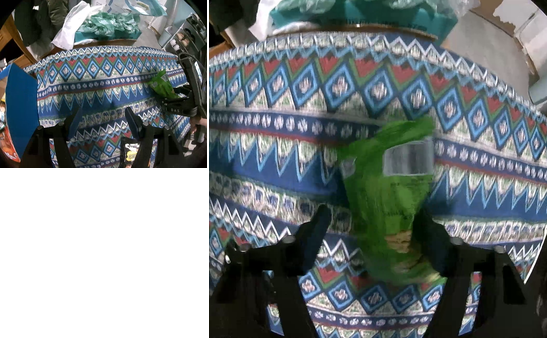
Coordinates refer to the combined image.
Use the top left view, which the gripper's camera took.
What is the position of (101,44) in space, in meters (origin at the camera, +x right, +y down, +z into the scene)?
(-0.008, -0.199, 0.336)

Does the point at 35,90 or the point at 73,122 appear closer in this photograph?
the point at 73,122

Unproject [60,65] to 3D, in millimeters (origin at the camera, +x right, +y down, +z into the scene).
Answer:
(-108, -54, 176)

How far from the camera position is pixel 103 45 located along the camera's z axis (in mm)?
340

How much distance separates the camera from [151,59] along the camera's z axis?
239 mm

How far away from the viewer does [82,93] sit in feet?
0.579

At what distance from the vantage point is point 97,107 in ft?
0.582

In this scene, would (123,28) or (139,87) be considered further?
(123,28)

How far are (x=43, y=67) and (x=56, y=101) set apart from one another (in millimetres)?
117

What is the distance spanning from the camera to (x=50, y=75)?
163 mm

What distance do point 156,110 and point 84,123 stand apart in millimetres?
215

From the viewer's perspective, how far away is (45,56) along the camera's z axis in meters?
0.499

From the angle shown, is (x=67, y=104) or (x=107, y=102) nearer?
(x=67, y=104)

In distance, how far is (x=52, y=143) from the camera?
0.431ft

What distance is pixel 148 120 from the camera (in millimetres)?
190

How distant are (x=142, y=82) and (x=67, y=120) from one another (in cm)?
21.9

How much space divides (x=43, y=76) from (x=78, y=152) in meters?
0.218

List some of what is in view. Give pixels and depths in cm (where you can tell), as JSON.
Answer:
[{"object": "white bag", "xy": [69, 26], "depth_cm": 23.2}, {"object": "orange printed carton", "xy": [7, 144]}, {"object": "cardboard box", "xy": [103, 42], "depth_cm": 32.8}]
